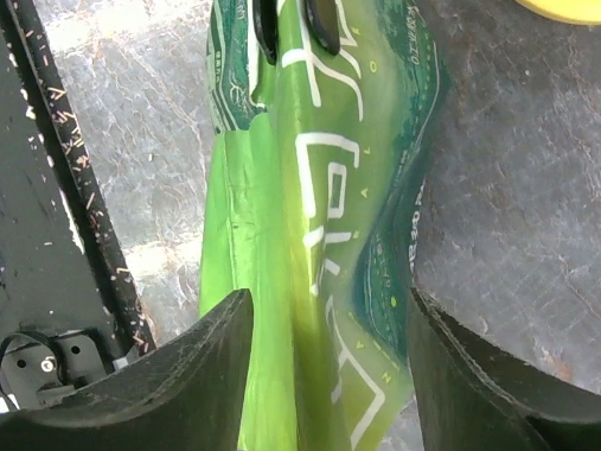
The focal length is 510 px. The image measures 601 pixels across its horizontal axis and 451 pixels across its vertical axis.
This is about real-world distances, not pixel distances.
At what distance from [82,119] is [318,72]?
0.249 m

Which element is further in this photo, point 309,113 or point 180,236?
point 180,236

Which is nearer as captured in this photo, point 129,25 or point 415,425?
point 129,25

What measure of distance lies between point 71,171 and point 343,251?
10.34 inches

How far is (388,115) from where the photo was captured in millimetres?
174

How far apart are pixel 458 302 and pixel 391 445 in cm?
11.9

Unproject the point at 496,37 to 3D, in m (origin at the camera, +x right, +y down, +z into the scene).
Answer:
(0.122, -0.117, 0.313)

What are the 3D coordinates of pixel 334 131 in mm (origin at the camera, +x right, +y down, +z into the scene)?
(10, -26, 142)

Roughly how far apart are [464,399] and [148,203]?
0.298m

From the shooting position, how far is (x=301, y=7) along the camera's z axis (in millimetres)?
138

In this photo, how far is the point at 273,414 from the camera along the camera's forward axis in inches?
5.98

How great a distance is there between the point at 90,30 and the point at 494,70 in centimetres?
25.4

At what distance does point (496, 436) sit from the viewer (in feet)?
0.214

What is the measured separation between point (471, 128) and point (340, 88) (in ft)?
0.668

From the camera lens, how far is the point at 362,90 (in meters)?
0.158

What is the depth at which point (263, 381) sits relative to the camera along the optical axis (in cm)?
15.8

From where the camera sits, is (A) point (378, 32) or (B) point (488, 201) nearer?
(A) point (378, 32)

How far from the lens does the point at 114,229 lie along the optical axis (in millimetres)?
354

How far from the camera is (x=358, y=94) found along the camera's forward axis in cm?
15.6

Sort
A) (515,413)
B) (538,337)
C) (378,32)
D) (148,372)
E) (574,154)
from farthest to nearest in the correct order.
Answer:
(538,337) > (574,154) > (378,32) > (148,372) > (515,413)

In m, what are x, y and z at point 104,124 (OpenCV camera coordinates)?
(-0.125, -0.065, 0.340)

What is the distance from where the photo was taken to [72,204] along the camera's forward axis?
1.156 ft

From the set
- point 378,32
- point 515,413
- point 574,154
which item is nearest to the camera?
point 515,413
